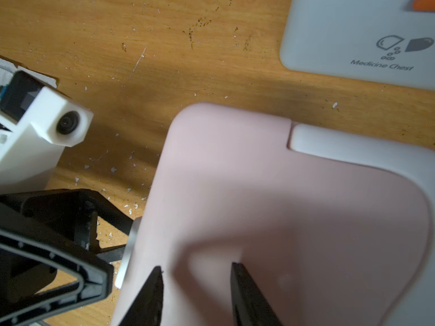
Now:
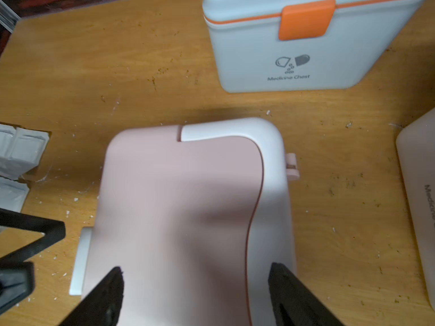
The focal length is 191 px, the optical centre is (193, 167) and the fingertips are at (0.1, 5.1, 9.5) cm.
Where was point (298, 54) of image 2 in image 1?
[419, 36]
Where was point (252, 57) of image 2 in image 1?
[347, 28]
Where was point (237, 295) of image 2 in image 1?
out of view
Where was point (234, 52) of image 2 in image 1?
[326, 15]
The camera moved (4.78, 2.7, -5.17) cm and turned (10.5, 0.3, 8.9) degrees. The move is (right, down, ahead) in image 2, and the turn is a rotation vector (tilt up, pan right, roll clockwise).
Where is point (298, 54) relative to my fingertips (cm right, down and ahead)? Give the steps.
Match in image 1: (419, 36)
Lens distortion: small
Without the rotation = (419, 36) rotated by (-10.5, -0.3, -8.9) degrees = (374, 55)
Shift in x = 374 - 298 = 76 px
Pixels from centre = 374 - 193 = 181 px
Depth = (focal length * move right - pixels from centre * move ahead) / shift = (191 * 4.78 - 181 * (-5.17)) / 76 = (912.98 - (-935.77)) / 76 = 1848.75 / 76 = 24.3 cm
Right of the camera ~ 13.4 cm
Down from the camera ~ -13.4 cm
Offset = (right, down, depth) - fingertips = (13.4, -13.4, 24.3) - (0.1, 5.1, 9.5) = (13.3, -18.5, 14.8) cm
If I closed now, would that point be between the fingertips? no
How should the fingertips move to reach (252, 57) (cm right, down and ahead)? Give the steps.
Match in image 1: (347, 28)
Lens distortion: small
Without the rotation = (347, 28) rotated by (-10.5, -0.3, -8.9) degrees = (310, 57)
Shift in x = 310 - 252 = 58 px
Pixels from centre = 310 - 193 = 117 px
Depth = (focal length * move right - pixels from centre * move ahead) / shift = (191 * 4.78 - 117 * (-5.17)) / 58 = (912.98 - (-604.89)) / 58 = 1517.87 / 58 = 26.2 cm
Right of the camera ~ 8.1 cm
Down from the camera ~ -14.0 cm
Offset = (right, down, depth) - fingertips = (8.1, -14.0, 26.2) - (0.1, 5.1, 9.5) = (8.0, -19.1, 16.7) cm
If I closed now, would that point be between the fingertips? no
